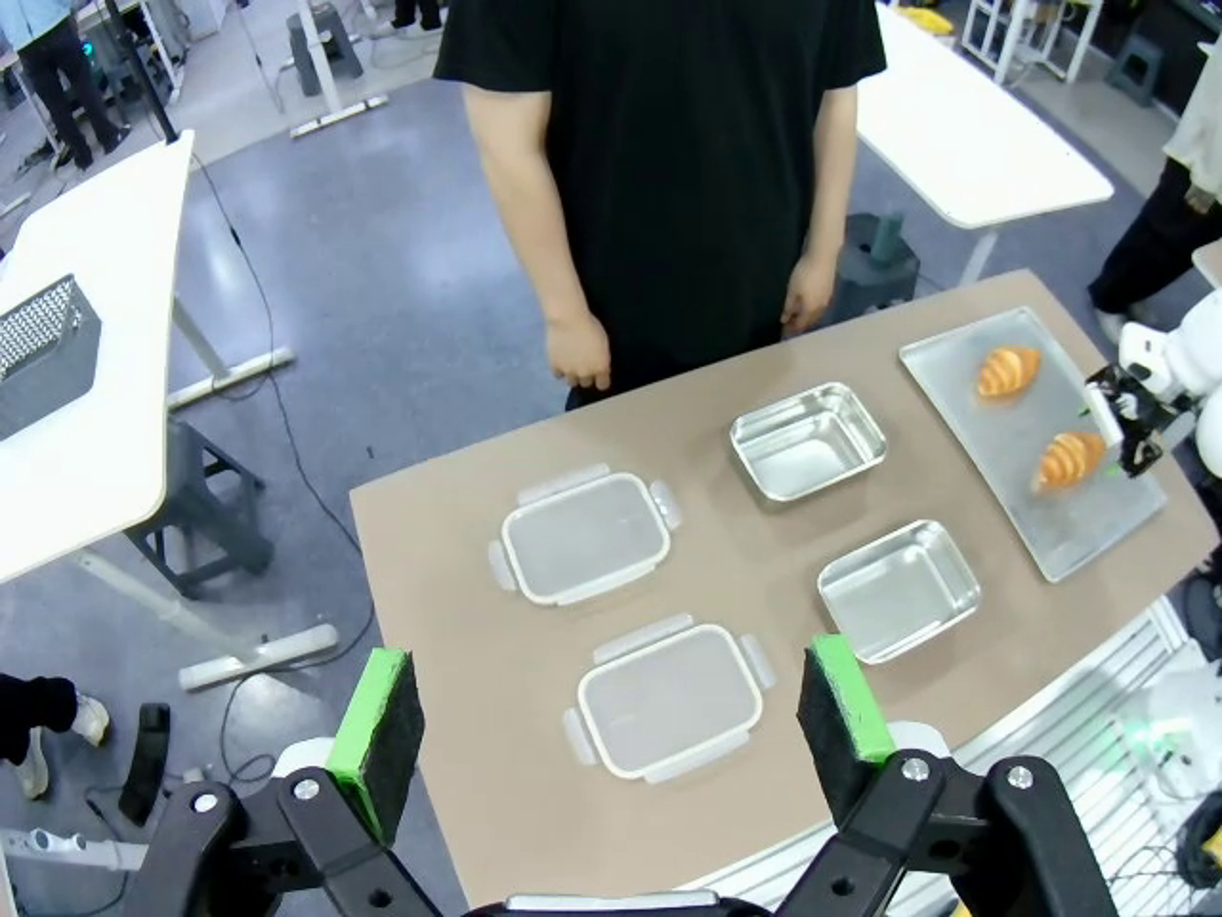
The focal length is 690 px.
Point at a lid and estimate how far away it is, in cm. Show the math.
Position in the image: (673, 698)
Edges: (590, 736), (747, 669)
Span in pixels = sqrt((747 - 590)^2 + (736 - 669)^2) = 171 px
Actual span: about 19.0 cm
Depth = focal length * actual span / span in pixels = 690 * 19.0 / 171 = 76.7 cm
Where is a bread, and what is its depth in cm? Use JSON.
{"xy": [1012, 367], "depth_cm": 90.0}
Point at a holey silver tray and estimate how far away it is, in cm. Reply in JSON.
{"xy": [1066, 526], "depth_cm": 82.2}
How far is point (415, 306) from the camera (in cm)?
222.9
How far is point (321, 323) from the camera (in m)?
2.220
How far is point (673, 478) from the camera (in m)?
0.874
